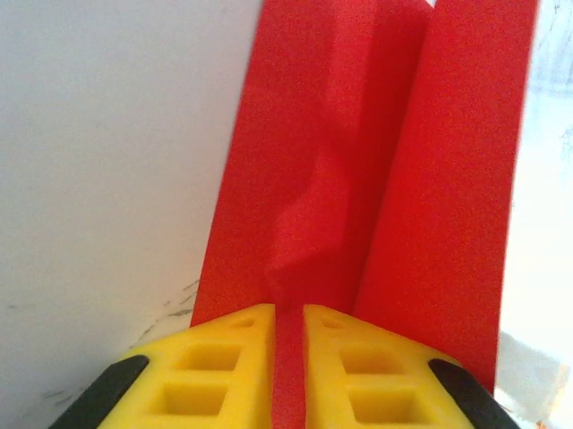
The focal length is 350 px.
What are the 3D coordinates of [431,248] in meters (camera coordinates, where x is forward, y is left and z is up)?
(0.079, -0.033, -0.008)

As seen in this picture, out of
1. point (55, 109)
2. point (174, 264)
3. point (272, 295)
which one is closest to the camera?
point (55, 109)

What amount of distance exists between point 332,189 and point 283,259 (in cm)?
2.1

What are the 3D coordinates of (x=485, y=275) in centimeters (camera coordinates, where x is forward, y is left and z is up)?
(6.5, -3.8, -1.2)

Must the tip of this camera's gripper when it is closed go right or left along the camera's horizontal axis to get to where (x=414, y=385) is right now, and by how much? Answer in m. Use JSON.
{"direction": "right", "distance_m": 0.020}

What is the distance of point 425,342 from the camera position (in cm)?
7.5

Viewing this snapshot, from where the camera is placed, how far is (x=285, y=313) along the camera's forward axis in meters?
0.09

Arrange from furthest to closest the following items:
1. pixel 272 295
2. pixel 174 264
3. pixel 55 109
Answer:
pixel 272 295 > pixel 174 264 > pixel 55 109

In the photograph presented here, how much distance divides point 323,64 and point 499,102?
35 mm

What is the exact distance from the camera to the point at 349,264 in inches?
4.08

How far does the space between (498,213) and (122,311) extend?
0.231 ft

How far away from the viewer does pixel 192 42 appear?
5.1 cm

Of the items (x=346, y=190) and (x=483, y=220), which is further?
(x=346, y=190)

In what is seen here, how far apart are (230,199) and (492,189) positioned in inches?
1.98

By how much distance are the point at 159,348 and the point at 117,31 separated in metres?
0.05

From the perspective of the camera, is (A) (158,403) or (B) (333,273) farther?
(B) (333,273)

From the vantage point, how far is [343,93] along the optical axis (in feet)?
0.26

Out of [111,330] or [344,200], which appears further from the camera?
[344,200]

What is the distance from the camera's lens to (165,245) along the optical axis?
6.2cm

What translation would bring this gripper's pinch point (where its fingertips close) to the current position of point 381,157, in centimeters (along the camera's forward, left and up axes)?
(0.2, -2.6, 4.5)

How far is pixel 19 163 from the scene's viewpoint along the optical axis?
0.139 ft

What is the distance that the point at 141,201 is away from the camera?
0.181 feet

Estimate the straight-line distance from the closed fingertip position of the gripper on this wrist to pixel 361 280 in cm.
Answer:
2.7

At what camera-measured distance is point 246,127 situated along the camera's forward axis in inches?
2.58

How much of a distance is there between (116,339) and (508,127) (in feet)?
0.27

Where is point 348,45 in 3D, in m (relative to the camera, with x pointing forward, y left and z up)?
(0.077, -0.014, 0.037)
